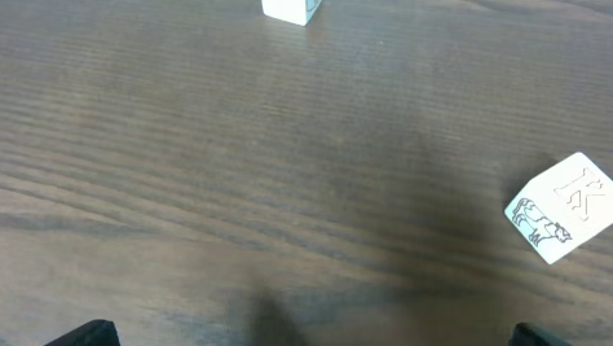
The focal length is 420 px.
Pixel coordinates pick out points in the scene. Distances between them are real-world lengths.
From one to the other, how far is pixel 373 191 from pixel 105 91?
162 millimetres

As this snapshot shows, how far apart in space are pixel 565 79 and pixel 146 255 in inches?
9.51

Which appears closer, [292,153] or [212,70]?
[292,153]

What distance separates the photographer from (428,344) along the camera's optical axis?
0.551ft

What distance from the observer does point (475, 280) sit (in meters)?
0.181

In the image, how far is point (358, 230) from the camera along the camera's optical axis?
0.639 ft

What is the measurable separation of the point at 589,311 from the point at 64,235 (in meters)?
0.237

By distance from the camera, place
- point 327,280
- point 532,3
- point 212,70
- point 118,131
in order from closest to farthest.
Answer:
point 327,280 < point 118,131 < point 212,70 < point 532,3

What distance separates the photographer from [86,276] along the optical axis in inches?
7.34

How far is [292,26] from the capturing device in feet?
0.870

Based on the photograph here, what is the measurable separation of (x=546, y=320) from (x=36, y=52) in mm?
311

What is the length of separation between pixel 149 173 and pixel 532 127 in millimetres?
200

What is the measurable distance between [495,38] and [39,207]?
269 millimetres

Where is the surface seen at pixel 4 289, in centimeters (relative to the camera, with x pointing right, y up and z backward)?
(-13.5, -5.2, -18.4)

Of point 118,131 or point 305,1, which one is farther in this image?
point 305,1

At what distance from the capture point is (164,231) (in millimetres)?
197

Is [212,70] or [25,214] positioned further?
[212,70]

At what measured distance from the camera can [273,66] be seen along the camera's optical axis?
9.77 inches

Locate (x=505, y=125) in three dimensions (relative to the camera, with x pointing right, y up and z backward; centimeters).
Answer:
(10.5, 2.5, -22.3)

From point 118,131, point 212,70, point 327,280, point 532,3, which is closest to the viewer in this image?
point 327,280

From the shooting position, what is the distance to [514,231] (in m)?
0.192

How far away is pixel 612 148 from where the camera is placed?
21.3cm

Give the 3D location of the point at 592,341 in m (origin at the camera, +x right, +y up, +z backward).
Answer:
(0.117, -0.069, -0.166)
